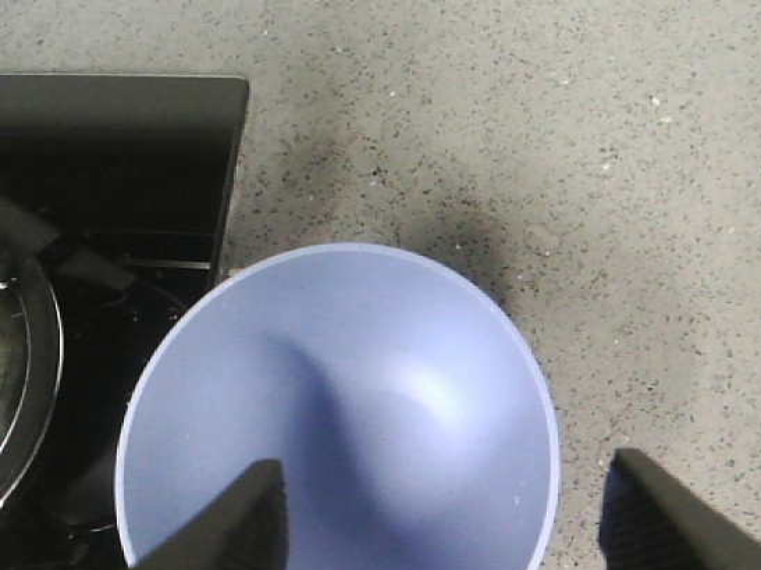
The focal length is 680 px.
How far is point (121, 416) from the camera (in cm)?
31.1
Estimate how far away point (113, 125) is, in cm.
35.4
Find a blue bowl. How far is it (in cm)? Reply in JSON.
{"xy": [351, 362], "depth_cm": 28.0}
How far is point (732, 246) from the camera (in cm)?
30.5
